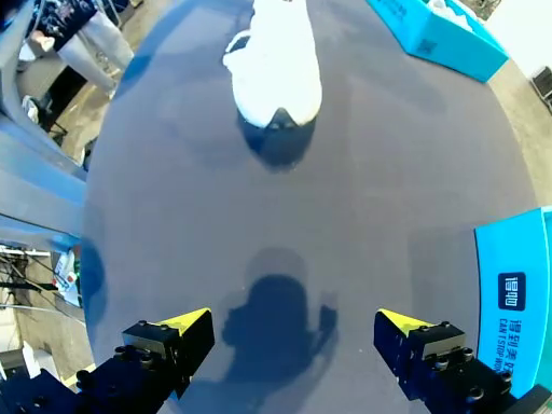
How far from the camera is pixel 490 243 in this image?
247 millimetres

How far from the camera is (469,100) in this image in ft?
1.121

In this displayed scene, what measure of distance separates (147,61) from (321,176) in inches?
18.35

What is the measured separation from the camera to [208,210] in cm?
27.6

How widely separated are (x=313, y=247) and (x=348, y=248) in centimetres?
4.4

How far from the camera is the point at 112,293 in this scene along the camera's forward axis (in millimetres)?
247

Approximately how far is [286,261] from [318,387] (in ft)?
0.561

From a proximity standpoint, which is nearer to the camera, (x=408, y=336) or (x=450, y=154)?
(x=408, y=336)

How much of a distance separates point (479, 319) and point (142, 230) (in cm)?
53.5

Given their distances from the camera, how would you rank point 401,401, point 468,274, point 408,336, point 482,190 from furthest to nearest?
point 482,190 → point 468,274 → point 401,401 → point 408,336

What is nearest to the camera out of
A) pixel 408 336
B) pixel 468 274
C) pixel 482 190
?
pixel 408 336

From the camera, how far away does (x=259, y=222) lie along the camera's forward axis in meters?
0.271

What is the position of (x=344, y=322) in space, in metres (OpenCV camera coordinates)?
(0.081, 0.138, 0.236)

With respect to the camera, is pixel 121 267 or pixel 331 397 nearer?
pixel 331 397

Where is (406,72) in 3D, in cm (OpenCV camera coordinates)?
(25.8, -28.7, 35.0)

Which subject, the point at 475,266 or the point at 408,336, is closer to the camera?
the point at 408,336

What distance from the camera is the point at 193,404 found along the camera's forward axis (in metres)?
0.206

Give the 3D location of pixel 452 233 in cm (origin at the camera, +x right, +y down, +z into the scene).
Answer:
(26.1, 3.3, 26.2)

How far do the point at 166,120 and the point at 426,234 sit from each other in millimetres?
427

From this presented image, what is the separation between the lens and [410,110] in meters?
0.320

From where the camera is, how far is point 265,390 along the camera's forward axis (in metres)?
0.214

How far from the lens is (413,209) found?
27.2cm

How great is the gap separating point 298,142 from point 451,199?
0.251m
